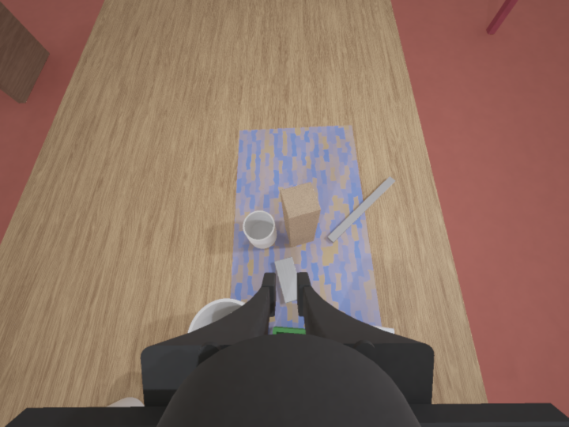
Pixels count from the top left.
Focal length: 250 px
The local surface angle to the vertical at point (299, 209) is 89°.
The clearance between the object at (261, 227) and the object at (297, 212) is 0.8 inches.
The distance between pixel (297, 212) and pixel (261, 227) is 7.7 inches.
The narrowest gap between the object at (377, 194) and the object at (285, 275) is 3.5 inches.
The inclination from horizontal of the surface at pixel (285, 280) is 0°.
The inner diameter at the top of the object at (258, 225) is 2.3 inches.
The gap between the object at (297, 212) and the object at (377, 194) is 1.2 inches.
